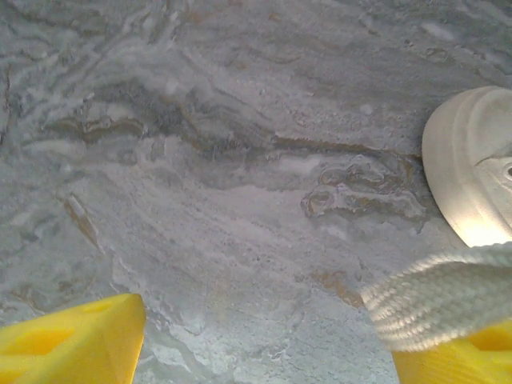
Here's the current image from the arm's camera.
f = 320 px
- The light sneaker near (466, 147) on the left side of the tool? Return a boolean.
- False
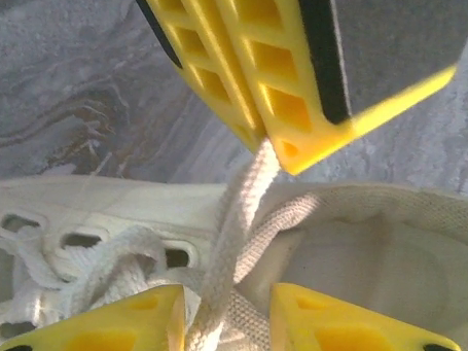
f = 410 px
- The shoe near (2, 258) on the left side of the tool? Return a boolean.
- True
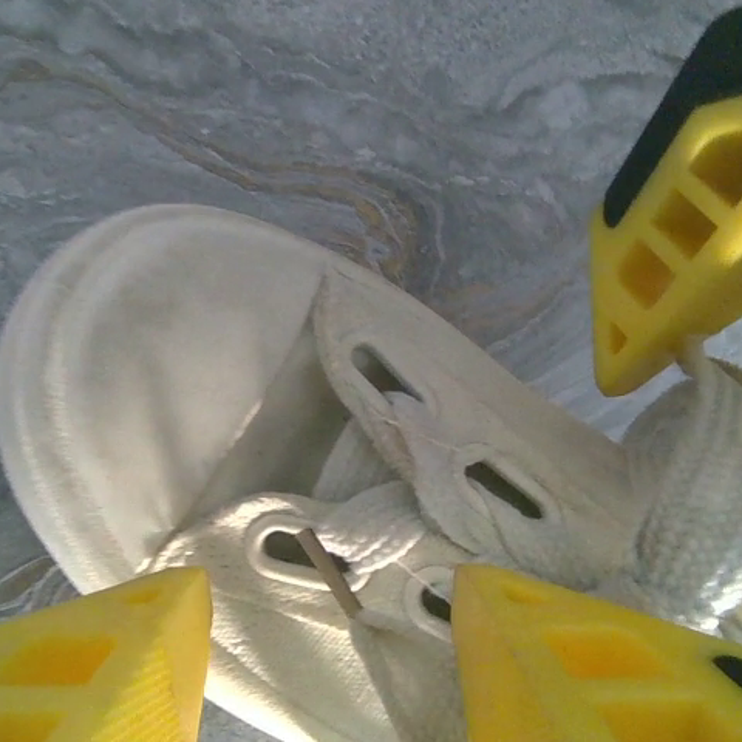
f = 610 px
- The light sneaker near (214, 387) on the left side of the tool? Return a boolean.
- True
